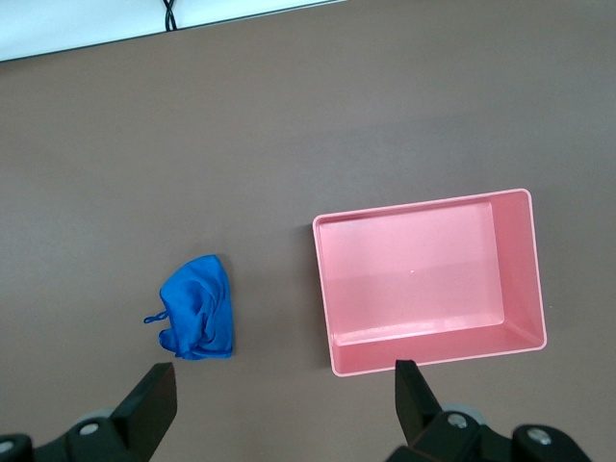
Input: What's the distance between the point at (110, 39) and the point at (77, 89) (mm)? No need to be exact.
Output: 103 mm
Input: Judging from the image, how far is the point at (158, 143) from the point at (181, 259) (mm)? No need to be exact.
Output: 204 mm
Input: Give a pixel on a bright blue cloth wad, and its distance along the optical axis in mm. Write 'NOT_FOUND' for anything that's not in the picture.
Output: (197, 308), 621 mm
